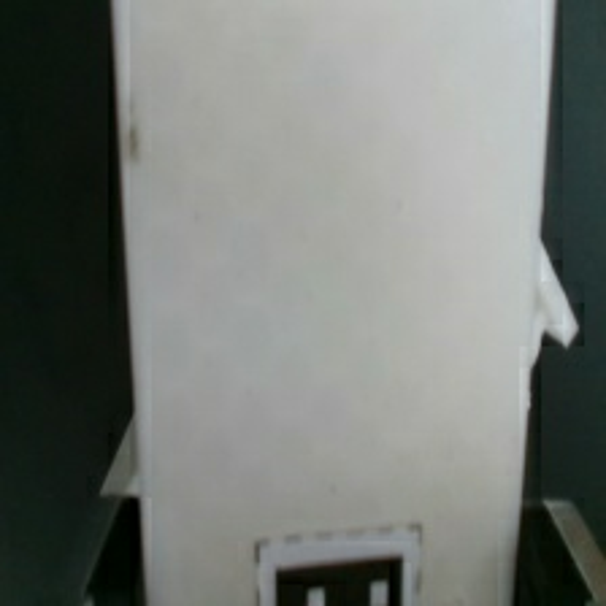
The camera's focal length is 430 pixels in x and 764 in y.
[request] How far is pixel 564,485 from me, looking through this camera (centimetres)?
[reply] 25 cm
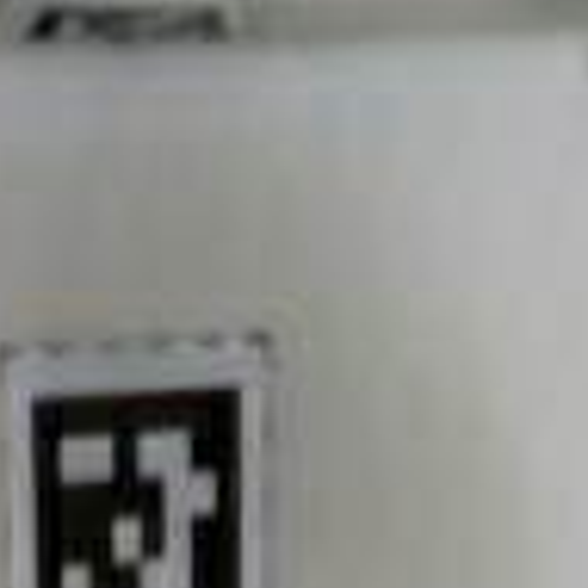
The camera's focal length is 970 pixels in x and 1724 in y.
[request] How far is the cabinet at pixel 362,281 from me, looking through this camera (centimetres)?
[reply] 9 cm
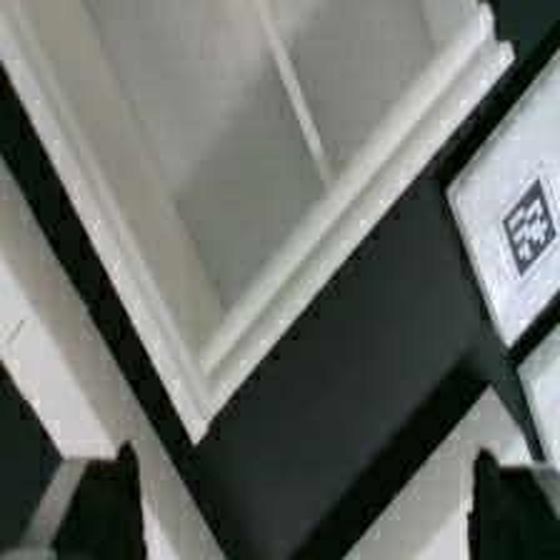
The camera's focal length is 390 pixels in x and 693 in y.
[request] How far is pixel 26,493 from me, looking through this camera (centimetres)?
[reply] 22 cm
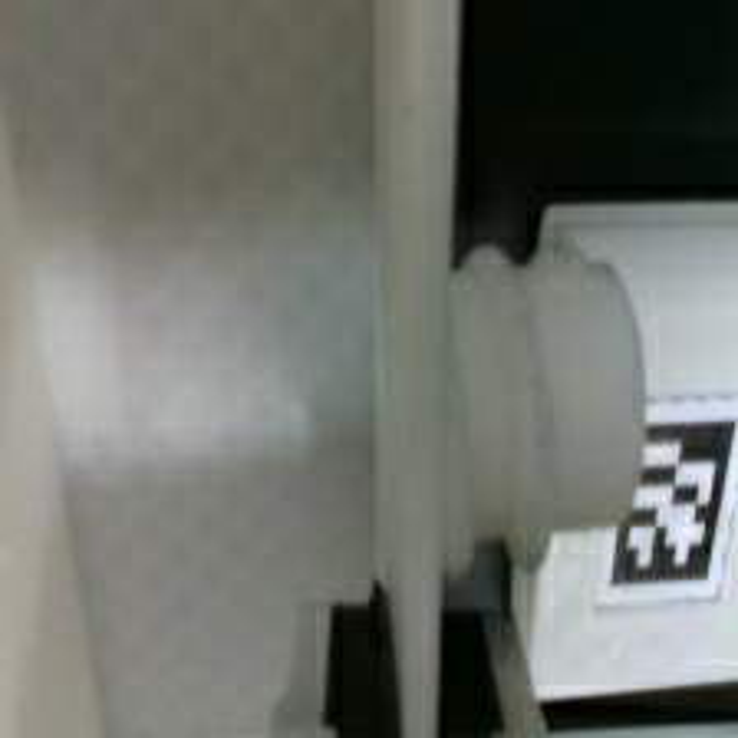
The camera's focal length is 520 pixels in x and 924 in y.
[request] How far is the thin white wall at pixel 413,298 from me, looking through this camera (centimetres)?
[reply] 5 cm
